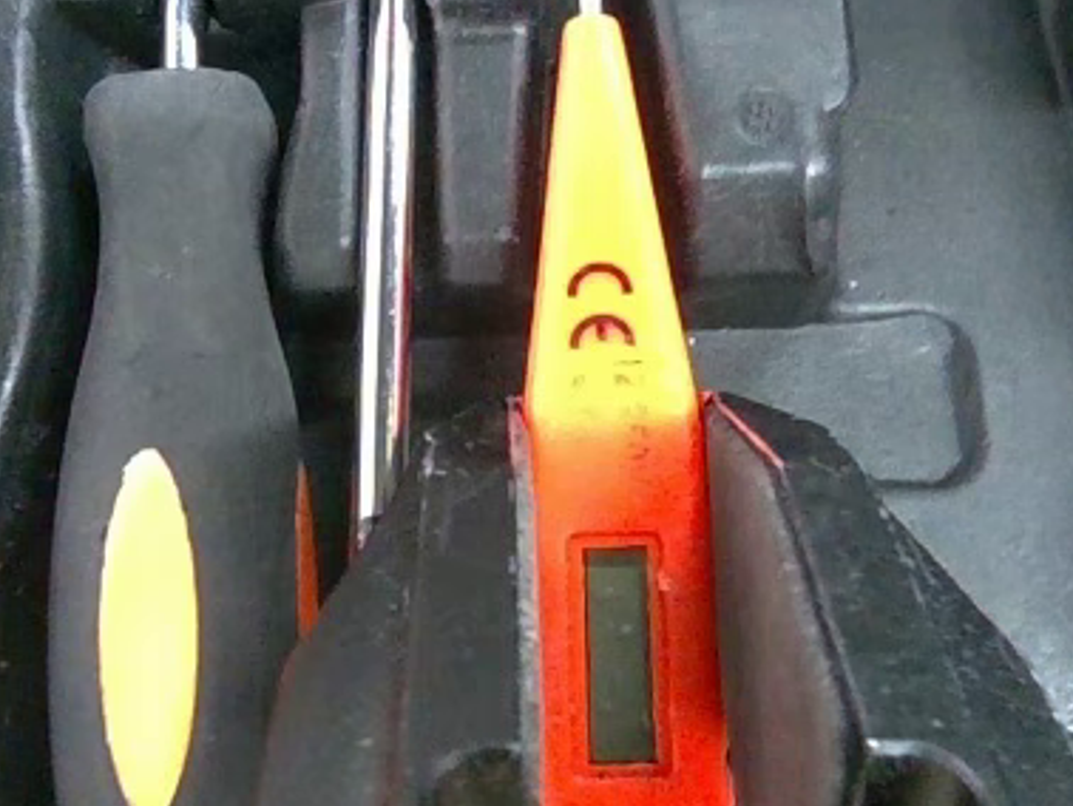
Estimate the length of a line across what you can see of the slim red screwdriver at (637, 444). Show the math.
Real size ≈ 1.5 cm
Endpoints: (526, 446), (702, 443)
Size in the image = sqrt((702 - 526)^2 + (446 - 443)^2) = 176 px
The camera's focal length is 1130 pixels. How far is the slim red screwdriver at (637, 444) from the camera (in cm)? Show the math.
Depth = focal length * real size / size in the image = 1130 * 1.5 / 176 = 9.6 cm
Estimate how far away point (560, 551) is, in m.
0.091
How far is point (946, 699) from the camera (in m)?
0.063
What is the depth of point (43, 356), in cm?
10.6
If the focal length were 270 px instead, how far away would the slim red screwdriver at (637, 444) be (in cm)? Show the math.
Depth = focal length * real size / size in the image = 270 * 1.5 / 176 = 2.3 cm
